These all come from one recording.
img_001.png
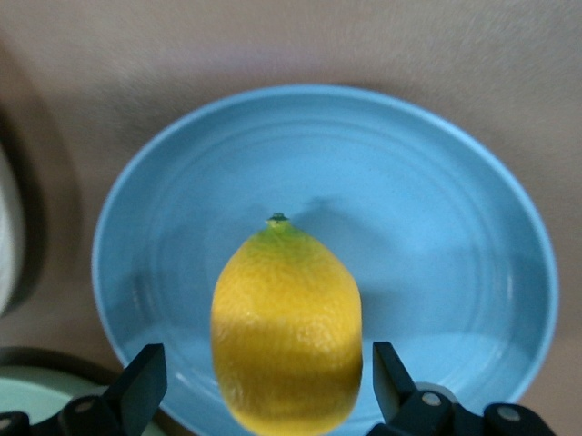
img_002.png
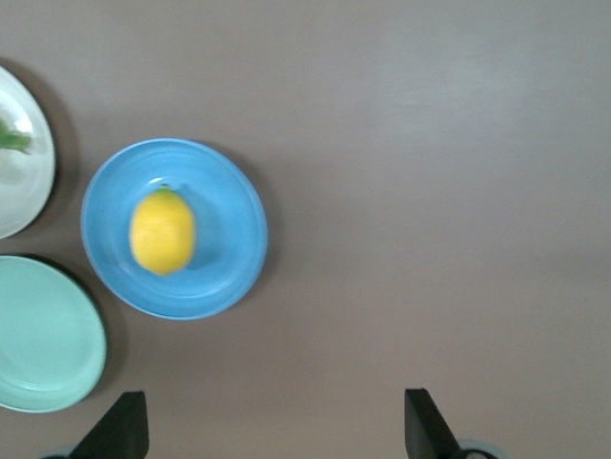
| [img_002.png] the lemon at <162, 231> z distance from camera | 0.431 m |
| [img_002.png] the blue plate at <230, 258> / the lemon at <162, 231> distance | 0.085 m |
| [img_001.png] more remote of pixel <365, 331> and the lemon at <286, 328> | Pixel <365, 331> |
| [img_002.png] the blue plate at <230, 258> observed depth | 0.486 m |
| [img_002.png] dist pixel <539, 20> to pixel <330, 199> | 0.267 m |
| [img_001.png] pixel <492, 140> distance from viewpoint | 0.144 m |
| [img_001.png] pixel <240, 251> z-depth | 0.144 m |
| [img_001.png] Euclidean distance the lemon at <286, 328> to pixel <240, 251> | 0.038 m |
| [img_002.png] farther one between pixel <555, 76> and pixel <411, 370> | Pixel <411, 370> |
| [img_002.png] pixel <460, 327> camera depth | 0.496 m |
